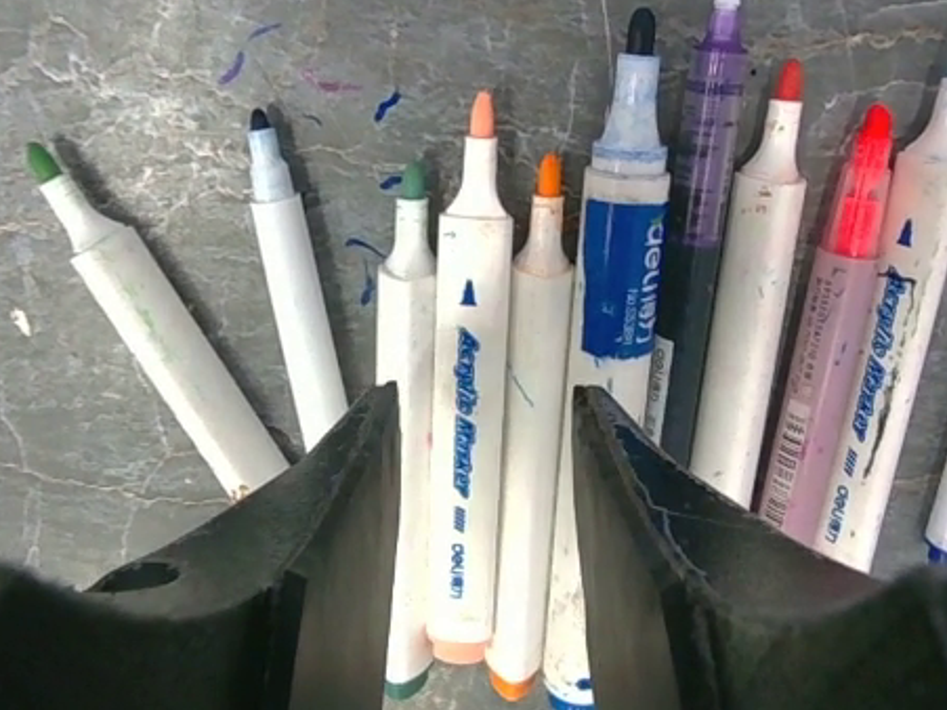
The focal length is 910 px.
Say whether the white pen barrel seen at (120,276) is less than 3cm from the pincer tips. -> No
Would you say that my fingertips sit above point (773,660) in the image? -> Yes
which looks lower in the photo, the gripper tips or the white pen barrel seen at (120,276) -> The gripper tips
